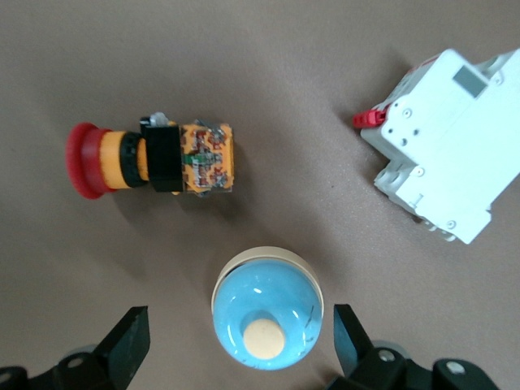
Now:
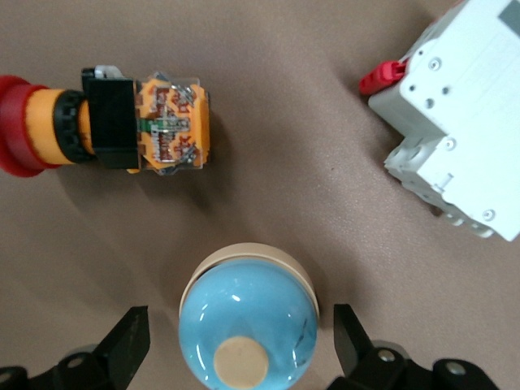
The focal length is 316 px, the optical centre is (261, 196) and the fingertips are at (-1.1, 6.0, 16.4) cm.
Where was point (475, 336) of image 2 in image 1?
[451, 319]
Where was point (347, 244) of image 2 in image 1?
[345, 246]
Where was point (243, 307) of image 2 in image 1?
[264, 297]
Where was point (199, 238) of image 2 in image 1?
[226, 243]
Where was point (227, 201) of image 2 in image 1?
[249, 213]
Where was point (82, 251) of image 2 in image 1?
[132, 255]
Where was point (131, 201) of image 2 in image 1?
[171, 215]
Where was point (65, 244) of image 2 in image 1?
[119, 250]
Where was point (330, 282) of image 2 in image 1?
[331, 276]
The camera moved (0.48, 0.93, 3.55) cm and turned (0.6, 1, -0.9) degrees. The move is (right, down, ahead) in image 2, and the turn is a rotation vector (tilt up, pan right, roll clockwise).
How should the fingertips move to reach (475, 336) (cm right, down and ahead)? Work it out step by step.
Same point in image 1: (451, 319)
Lens distortion: small
Corrected for the turn = (451, 319) rotated by (-0.6, -1, 0.9) degrees = (442, 324)
Disparity in x = 442 - 475 = -33 px
Pixels from centre = 442 - 261 = 181 px
Depth = (focal length * move right - pixels from centre * move ahead) / disparity = (316 * 0.48 - 181 * 3.55) / (-33) = (151.68 - 642.55) / (-33) = -490.87 / (-33) = 14.9 cm
Right of the camera = (x - centre x) * depth / focal length = (475 - 261) * 14.9 / 316 = 10.1 cm
Down from the camera = (y - centre y) * depth / focal length = (336 - 196) * 14.9 / 316 = 6.6 cm
From the fingertips = (right, down, depth) - fingertips = (10.1, 6.6, 14.9) - (-1.1, 6.0, 16.4) = (11.2, 0.6, -1.5) cm
Between the fingers? no
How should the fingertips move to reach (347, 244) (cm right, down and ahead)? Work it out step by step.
Same point in image 1: (345, 246)
Lens distortion: small
Corrected for the turn = (345, 246) rotated by (-0.6, -1, 0.9) degrees = (338, 250)
Disparity in x = 338 - 347 = -9 px, too small to triangulate
Depth ~ 14.7 cm
Right of the camera = (x - centre x) * depth / focal length = (347 - 261) * 14.7 / 316 = 4.0 cm
Down from the camera = (y - centre y) * depth / focal length = (244 - 196) * 14.7 / 316 = 2.2 cm
From the fingertips = (right, down, depth) - fingertips = (4.0, 2.2, 14.7) - (-1.1, 6.0, 16.4) = (5.1, -3.8, -1.7) cm
Between the fingers? no
